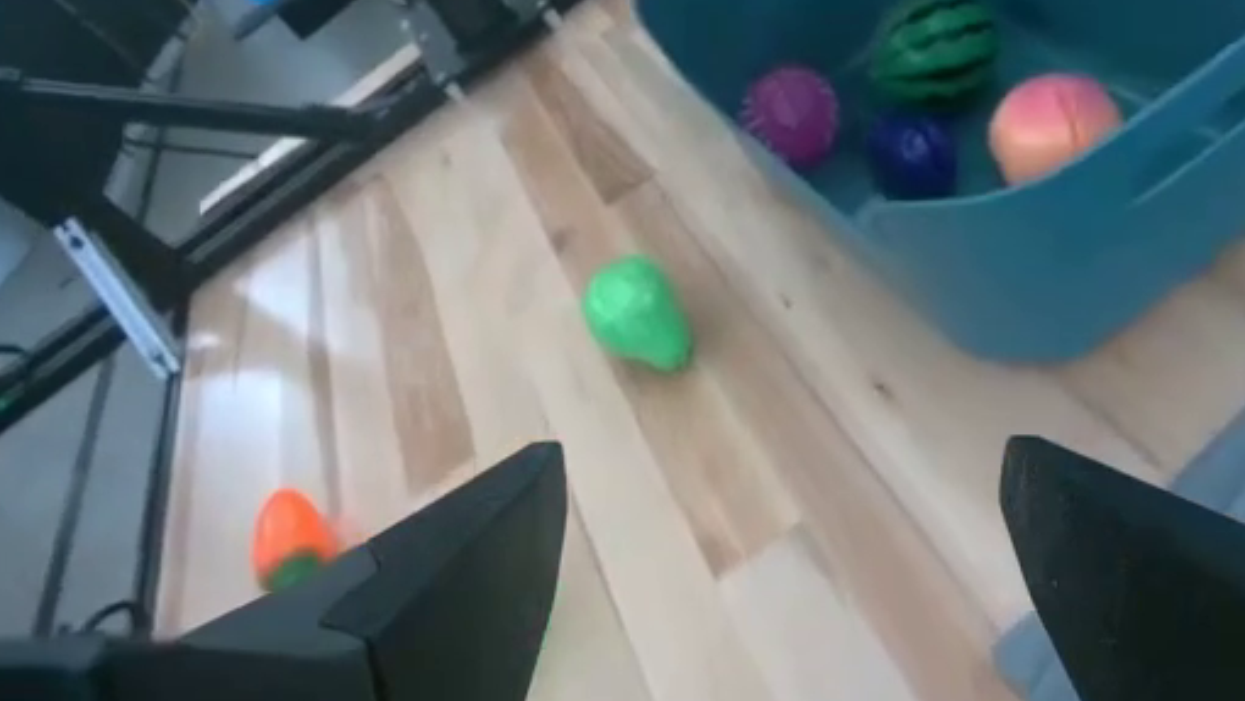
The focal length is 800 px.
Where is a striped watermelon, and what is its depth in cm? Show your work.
Pixel: (933, 57)
Opposite edges: (875, 50), (994, 50)
Apparent span = 994 - 875 = 119 px
Actual span: about 5.6 cm
Distance from the camera = focal length * actual span / apparent span = 800 * 5.6 / 119 = 37.6 cm
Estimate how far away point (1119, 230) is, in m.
0.247
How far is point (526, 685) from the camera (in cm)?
9.1
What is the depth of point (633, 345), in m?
0.386
